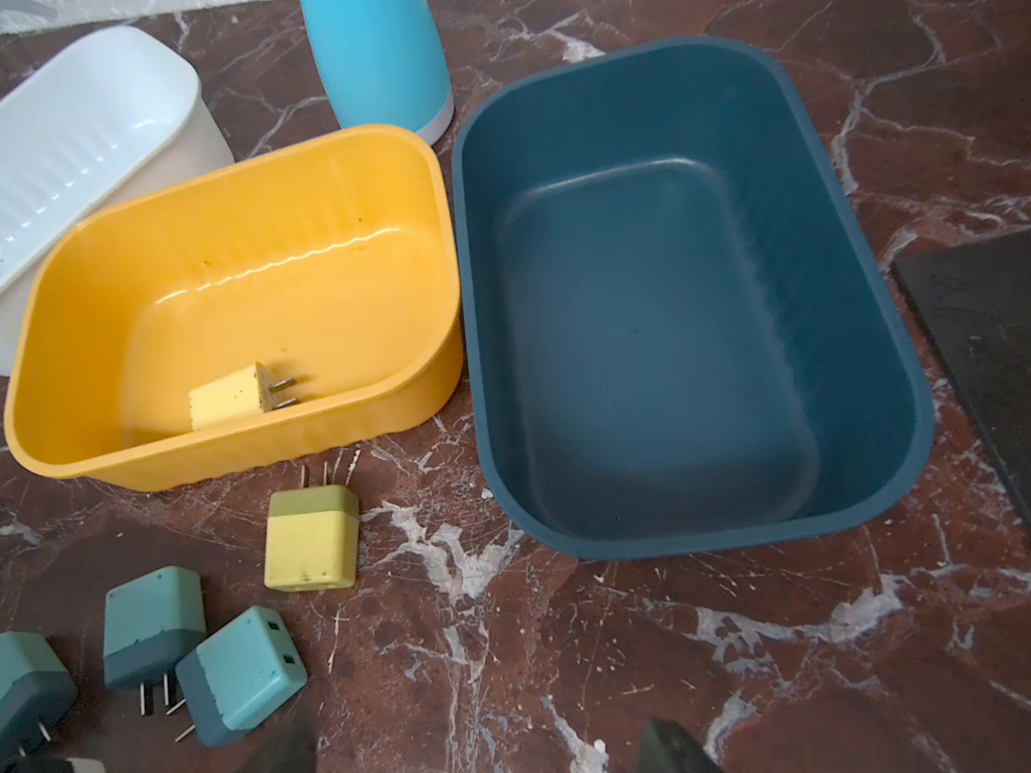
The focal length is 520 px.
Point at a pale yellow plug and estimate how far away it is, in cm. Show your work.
Location: (238, 396)
Edges: (189, 408), (291, 379)
Size in the image = √((291 − 189)² + (408 − 379)²) = 106 px
Physical size ≈ 5.7 cm
Distance from the camera = focal length × physical size ÷ size in the image = 520 × 5.7 ÷ 106 = 28.0 cm
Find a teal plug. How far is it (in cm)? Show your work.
Location: (244, 674)
Edges: (209, 636), (265, 716)
Size in the image = √((265 − 209)² + (716 − 636)²) = 98 px
Physical size ≈ 4.4 cm
Distance from the camera = focal length × physical size ÷ size in the image = 520 × 4.4 ÷ 98 = 23.3 cm
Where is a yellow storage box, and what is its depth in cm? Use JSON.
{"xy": [290, 267], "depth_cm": 35.1}
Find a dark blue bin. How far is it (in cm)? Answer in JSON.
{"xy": [704, 406], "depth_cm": 26.2}
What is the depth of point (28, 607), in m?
0.304
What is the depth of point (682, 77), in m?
0.280
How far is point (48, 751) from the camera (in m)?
0.272
